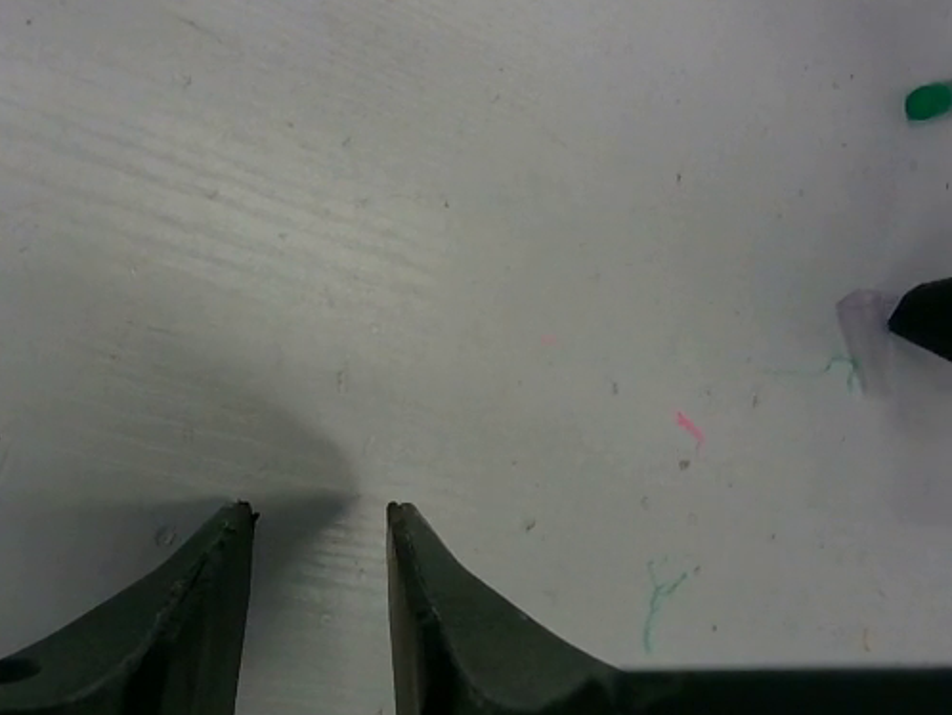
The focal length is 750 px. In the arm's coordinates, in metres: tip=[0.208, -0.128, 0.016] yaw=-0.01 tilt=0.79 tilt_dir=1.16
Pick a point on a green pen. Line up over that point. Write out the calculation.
Green pen: pixel (941, 94)
Spot straight below the gripper: (312, 511)
Offset right in the picture ≈ 0.183 m
Offset up in the picture ≈ 0.103 m
Picture right, in the arm's axes = (cos(yaw), sin(yaw)) = (cos(-0.01), sin(-0.01)) = (1.000, -0.010)
Picture up, in the arm's axes = (-sin(yaw), cos(yaw)) = (0.010, 1.000)
Move = offset right × picture right + offset up × picture up = 0.183 × (1.000, -0.010) + 0.103 × (0.010, 1.000) = (0.184, 0.101) m
Target = tip + move = (0.208, -0.128) + (0.184, 0.101) = (0.392, -0.027) m
Distance to move = √(0.184² + 0.101²) = 0.210 m
Already lined up (within 0.02 m)? 0.210 ≥ 0.02, so no
